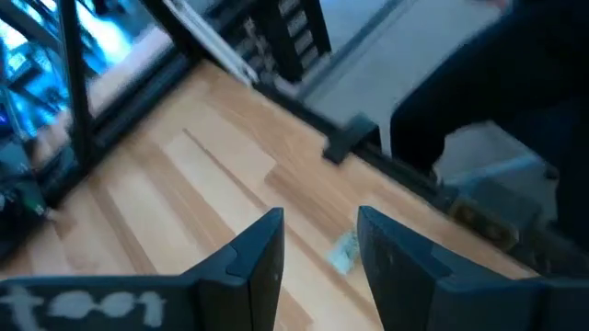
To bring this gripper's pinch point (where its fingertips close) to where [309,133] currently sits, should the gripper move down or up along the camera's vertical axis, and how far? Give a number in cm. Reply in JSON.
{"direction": "up", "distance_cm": 5.9}

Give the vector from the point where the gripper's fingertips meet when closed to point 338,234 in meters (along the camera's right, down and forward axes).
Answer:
(0.028, 0.042, 0.168)

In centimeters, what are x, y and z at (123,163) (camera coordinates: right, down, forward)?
(-24.4, -0.8, 41.7)

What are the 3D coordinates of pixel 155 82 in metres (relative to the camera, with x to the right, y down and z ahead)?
(-0.218, -0.133, 0.455)

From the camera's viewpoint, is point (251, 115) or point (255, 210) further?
point (251, 115)

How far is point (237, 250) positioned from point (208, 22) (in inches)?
15.51

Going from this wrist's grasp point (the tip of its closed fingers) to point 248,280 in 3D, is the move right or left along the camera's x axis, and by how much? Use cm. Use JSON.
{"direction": "left", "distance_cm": 1.9}

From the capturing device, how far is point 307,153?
327 millimetres

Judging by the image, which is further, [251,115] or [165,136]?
[165,136]

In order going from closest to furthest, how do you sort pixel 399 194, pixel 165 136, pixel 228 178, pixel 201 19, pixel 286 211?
pixel 399 194 < pixel 286 211 < pixel 228 178 < pixel 201 19 < pixel 165 136

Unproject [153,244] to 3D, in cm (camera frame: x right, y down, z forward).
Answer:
(-16.5, 8.6, 34.0)

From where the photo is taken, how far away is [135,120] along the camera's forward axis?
44.0 cm

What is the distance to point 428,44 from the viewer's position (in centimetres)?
115.8

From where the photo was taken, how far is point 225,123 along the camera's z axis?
0.388 m

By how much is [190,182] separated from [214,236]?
8.3 centimetres

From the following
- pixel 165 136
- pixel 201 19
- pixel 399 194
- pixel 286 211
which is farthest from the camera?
pixel 165 136

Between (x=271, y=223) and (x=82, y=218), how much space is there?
0.418 m

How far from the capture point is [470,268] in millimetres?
62

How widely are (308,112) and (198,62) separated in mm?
217

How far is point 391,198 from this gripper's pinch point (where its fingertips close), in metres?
0.184

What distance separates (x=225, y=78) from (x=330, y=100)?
0.810 meters

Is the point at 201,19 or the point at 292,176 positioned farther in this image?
the point at 201,19

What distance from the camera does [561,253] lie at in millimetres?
194

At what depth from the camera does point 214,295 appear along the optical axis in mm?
38

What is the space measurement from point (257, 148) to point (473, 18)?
1.221m

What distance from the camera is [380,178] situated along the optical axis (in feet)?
0.945

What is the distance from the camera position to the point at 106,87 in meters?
0.514
